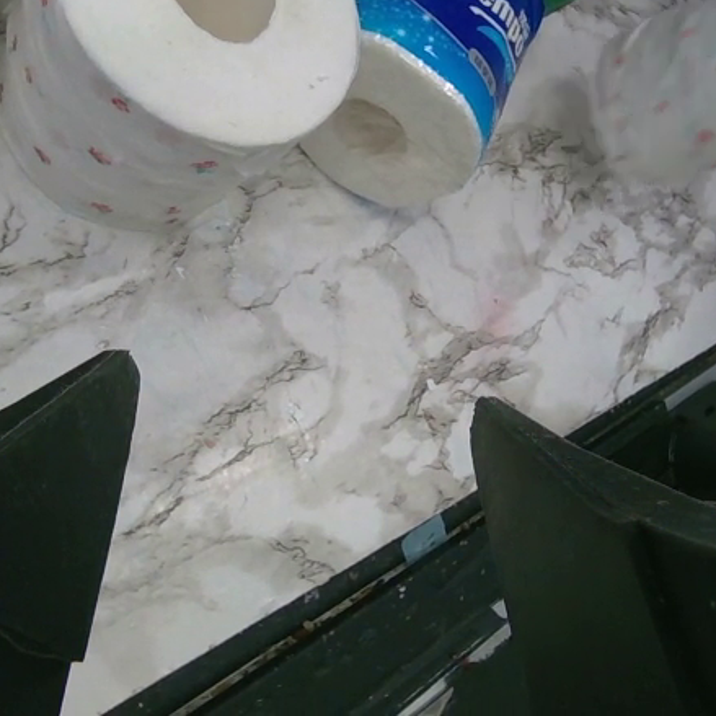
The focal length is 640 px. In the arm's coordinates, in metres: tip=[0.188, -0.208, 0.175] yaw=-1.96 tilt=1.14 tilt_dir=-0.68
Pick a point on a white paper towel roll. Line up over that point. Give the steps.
White paper towel roll: pixel (176, 56)
Where the gripper would land: (116, 430)
Error right in the image ~ -0.019 m, after correcting for the viewing angle (in raw pixels, the point is right of the landing spot)
Error up in the image ~ 0.111 m
Image right, in the arm's axes = (cos(yaw), sin(yaw)) = (cos(-1.96), sin(-1.96)) = (-0.379, -0.925)
Image up, in the arm's axes = (-sin(yaw), cos(yaw)) = (0.925, -0.379)
Move = error right * image right + error up * image up = -0.019 * (-0.379, -0.925) + 0.111 * (0.925, -0.379) = (0.110, -0.024) m
New position = tip + move = (0.188, -0.208) + (0.110, -0.024) = (0.298, -0.232) m
Length of the move = sqrt(0.110**2 + (-0.024)**2) = 0.113 m
Lined up before moving (within 0.02 m)? 0.113 >= 0.02, so no
